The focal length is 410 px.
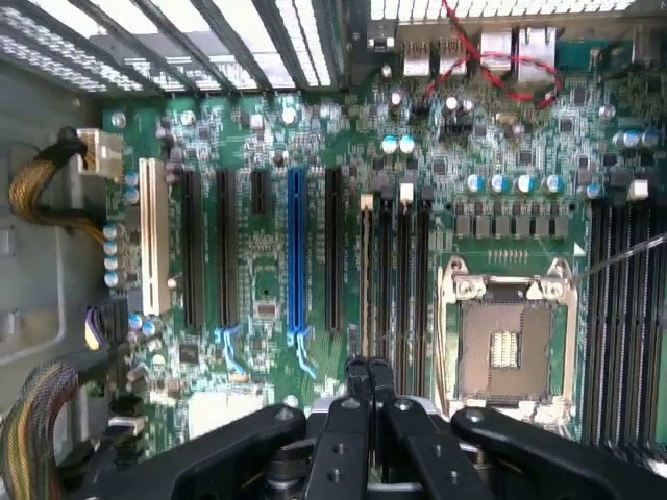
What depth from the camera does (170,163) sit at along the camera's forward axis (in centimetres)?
22.8

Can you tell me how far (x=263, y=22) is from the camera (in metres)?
0.148

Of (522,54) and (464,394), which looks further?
(464,394)

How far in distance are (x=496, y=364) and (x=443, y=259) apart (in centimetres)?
6.6

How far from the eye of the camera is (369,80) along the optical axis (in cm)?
22.6

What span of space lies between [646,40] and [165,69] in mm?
230

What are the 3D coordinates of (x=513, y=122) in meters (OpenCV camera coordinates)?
(0.098, -0.072, 0.221)

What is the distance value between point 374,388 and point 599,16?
0.191 m

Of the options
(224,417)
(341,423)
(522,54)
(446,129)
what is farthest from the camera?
(224,417)

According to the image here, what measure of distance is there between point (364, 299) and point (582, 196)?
131 millimetres

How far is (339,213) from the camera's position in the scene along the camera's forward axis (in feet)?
0.735

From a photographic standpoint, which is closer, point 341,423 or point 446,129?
point 341,423

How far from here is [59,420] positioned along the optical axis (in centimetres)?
22.0

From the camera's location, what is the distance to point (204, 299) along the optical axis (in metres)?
0.240

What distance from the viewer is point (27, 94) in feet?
0.644

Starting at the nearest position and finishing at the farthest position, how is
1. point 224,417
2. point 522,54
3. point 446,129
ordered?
point 522,54, point 446,129, point 224,417

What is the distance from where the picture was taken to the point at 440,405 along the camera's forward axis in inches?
9.10

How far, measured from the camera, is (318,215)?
0.232m

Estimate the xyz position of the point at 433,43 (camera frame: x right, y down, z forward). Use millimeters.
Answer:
(51, -108, 207)

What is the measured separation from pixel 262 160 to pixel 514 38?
142 millimetres

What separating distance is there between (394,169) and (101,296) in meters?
0.189

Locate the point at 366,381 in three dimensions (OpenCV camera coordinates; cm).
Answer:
(1.1, 4.2, 13.5)

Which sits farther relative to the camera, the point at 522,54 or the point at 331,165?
the point at 331,165
